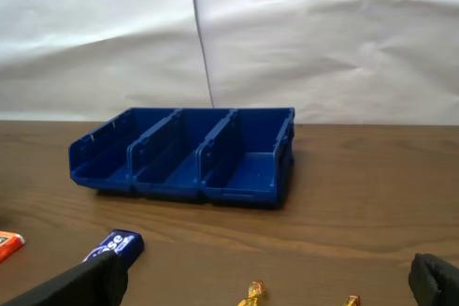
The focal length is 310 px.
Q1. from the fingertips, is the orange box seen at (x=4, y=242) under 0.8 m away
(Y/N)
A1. Y

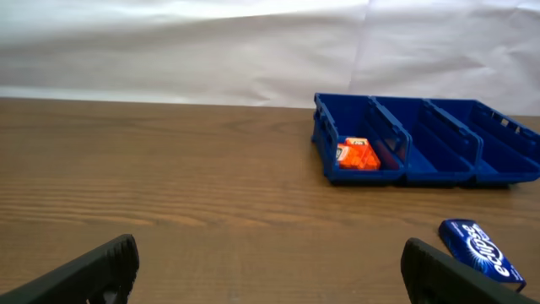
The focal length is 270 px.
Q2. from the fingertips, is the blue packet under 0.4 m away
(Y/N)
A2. Y

